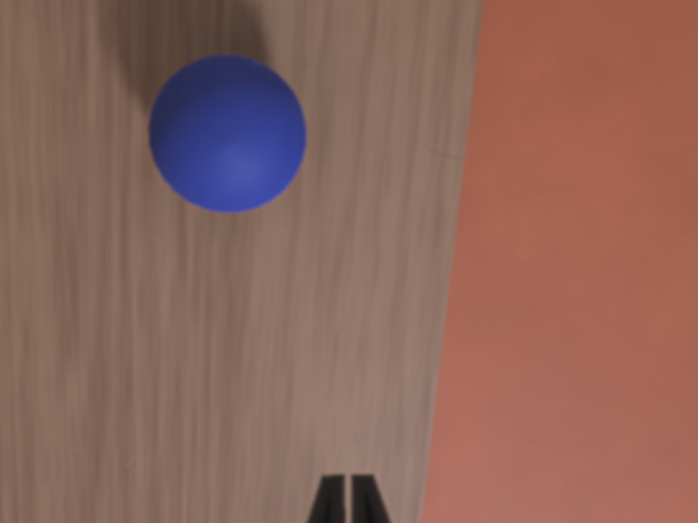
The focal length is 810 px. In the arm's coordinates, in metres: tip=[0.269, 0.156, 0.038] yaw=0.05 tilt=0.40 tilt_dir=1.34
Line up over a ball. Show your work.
Ball: pixel (226, 134)
Spot straight below the gripper: (296, 282)
Error right in the image ≈ -0.018 m
Error up in the image ≈ 0.048 m
Image right, in the arm's axes = (cos(yaw), sin(yaw)) = (cos(0.05), sin(0.05)) = (0.999, 0.050)
Image up, in the arm's axes = (-sin(yaw), cos(yaw)) = (-0.050, 0.999)
Move = error right × image right + error up × image up = -0.018 × (0.999, 0.050) + 0.048 × (-0.050, 0.999) = (-0.020, 0.047) m
Target = tip + move = (0.269, 0.156) + (-0.020, 0.047) = (0.249, 0.203) m
Distance to move = √((-0.020)² + 0.047²) = 0.051 m
Lined up before the move (within 0.02 m)? 0.051 ≥ 0.02, so no
